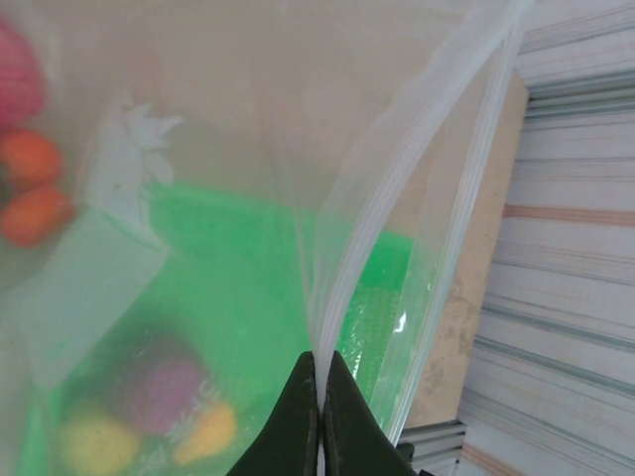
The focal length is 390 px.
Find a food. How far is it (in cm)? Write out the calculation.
Position in the image: (36, 213)
Endpoints: (20, 195), (49, 234)
Size in the image = √((49 − 20)² + (234 − 195)²) = 49 px
Actual size ≈ 3.3 cm
Depth = focal length × actual size / size in the image = 390 × 3.3 / 49 = 26.3 cm
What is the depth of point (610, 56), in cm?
69.4
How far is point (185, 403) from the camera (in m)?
0.337
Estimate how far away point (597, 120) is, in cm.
77.6
